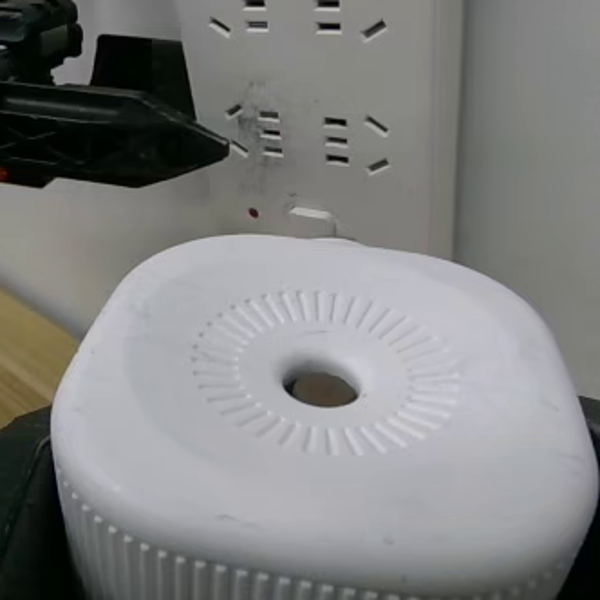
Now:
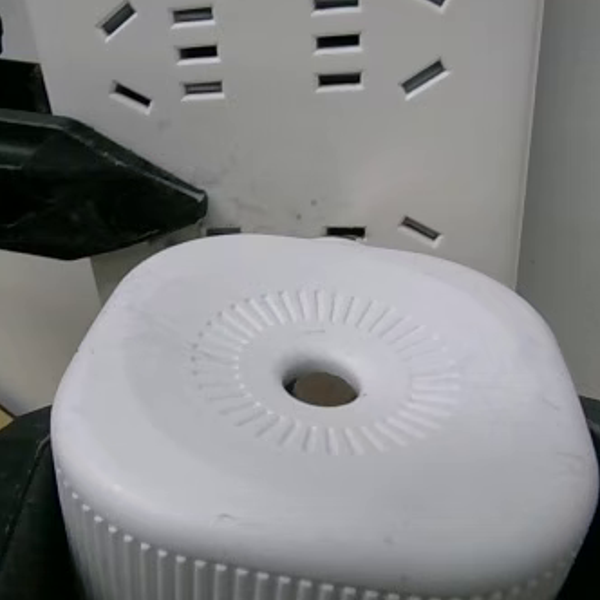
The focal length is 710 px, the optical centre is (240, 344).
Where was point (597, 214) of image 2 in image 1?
[517, 122]
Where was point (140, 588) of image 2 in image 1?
on the gripper
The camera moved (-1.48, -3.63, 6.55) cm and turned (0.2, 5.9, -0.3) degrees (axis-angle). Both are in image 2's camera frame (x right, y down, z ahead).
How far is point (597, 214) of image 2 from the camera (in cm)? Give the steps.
Same point in image 1: (517, 122)
Lens distortion: small
With the camera's turn undone = (517, 122) rotated by (-0.2, -5.9, 0.3) degrees = (437, 133)
Shift in x = 437 - 597 = -160 px
Pixels from centre = 437 - 240 = 197 px
Depth = (focal length × move right - pixels from centre × move ahead) / shift = (710 × (-1.48) - 197 × 6.55) / (-160) = (-1050.8 - 1290.35) / (-160) = -2341.15 / (-160) = 14.6 cm
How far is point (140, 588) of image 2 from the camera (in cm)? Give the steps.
Same point in image 1: it moves with the camera, so can't triangulate
Depth ≈ 6.8 cm
